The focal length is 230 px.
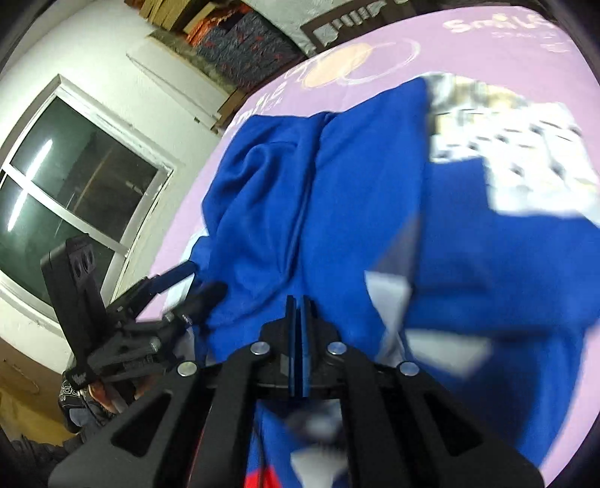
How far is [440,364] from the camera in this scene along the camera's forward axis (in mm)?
85

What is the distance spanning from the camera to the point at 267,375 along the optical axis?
2.71 inches

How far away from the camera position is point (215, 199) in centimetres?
17.9

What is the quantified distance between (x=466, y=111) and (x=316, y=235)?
0.497ft

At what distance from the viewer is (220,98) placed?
3.987 ft

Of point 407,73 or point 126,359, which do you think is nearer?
point 126,359

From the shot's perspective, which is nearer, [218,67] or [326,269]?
[326,269]

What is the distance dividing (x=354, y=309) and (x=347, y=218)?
0.052 metres

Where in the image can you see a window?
[75, 180]

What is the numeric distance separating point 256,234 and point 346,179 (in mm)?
71

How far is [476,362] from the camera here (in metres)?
0.074

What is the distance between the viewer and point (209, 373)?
6.8cm

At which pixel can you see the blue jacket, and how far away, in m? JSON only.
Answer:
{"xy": [356, 188], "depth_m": 0.134}

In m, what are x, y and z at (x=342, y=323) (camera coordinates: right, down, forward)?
(0.023, 0.039, 0.110)

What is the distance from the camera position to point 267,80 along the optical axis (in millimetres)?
1105

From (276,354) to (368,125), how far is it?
15.6 cm

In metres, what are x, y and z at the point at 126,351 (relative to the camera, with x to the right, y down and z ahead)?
(-0.118, 0.073, 0.115)

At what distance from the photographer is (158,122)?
39.55 inches

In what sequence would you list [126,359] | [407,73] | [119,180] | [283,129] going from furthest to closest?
[119,180] > [407,73] > [283,129] > [126,359]
